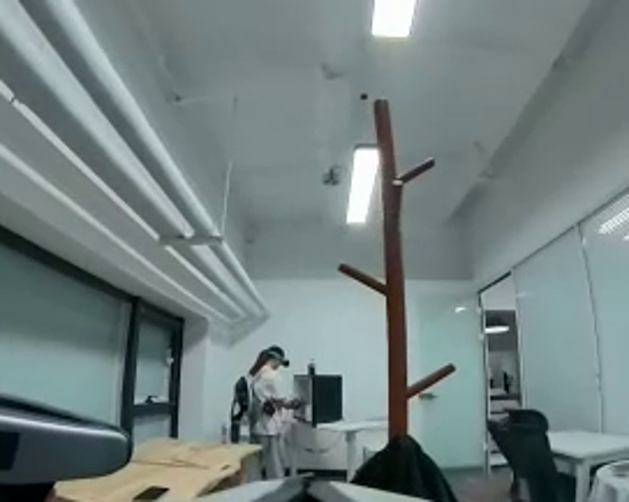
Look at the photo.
Of the slim wooden coat rack near (396, 306) and the surface at (165, 278), the one in front from the camera's view is the slim wooden coat rack near (396, 306).
The picture puts the surface at (461, 463) at a depth of 12.3 feet.
The extra depth of the surface at (200, 160) over the surface at (72, 128) is 6.5 feet.
From the viewpoint of this photo, the surface at (190, 355) is 11.4 feet away.
The range from the camera to the surface at (426, 366) is 13.8 feet.
The surface at (449, 468) lies at roughly 12.3 feet from the camera.
